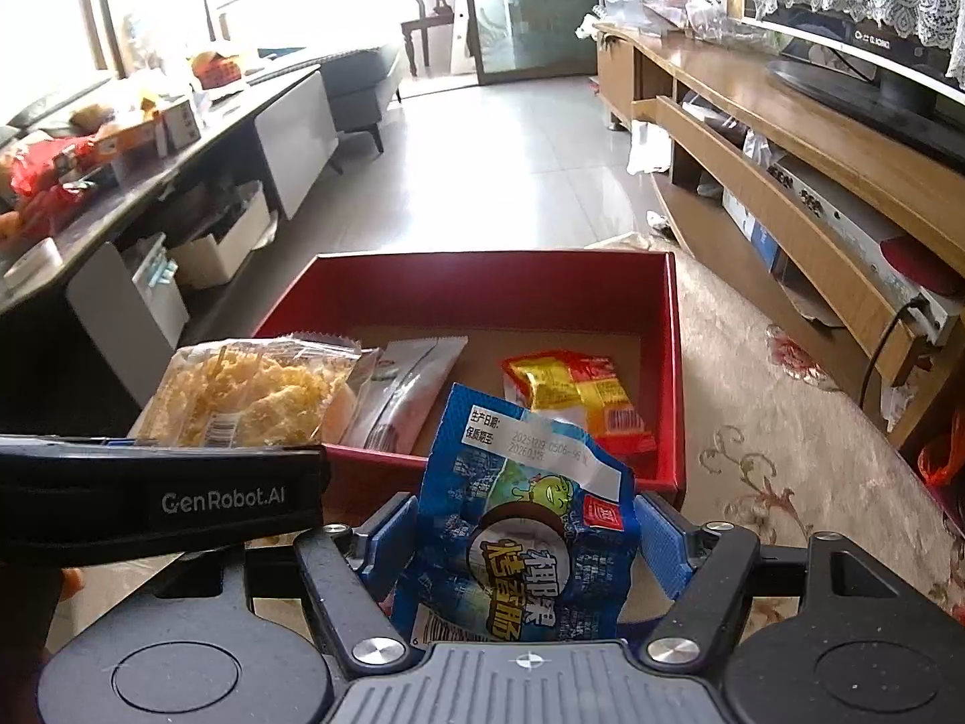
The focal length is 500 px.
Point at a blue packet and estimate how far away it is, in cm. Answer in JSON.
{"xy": [528, 526], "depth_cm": 11.9}
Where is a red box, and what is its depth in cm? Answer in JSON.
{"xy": [610, 303], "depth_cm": 33.9}
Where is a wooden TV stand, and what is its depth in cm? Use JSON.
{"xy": [629, 67], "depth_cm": 105.9}
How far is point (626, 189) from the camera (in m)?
1.147
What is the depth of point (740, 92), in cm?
49.8
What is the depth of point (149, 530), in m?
0.064
